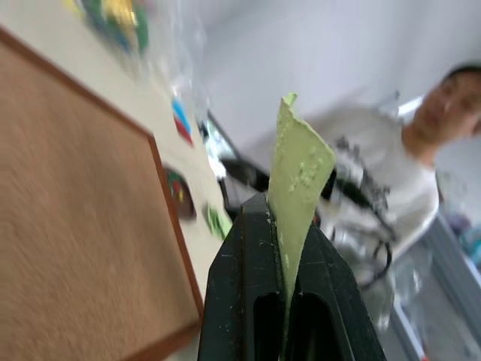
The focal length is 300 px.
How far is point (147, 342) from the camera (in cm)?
26.1
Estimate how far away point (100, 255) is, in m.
0.248
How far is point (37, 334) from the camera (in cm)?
17.3
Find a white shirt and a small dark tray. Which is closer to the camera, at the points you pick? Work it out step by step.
White shirt: at (390, 203), depth ≈ 90.9 cm
Small dark tray: at (180, 194), depth ≈ 47.5 cm
Comparison: 47.5 < 90.9
Closer: small dark tray
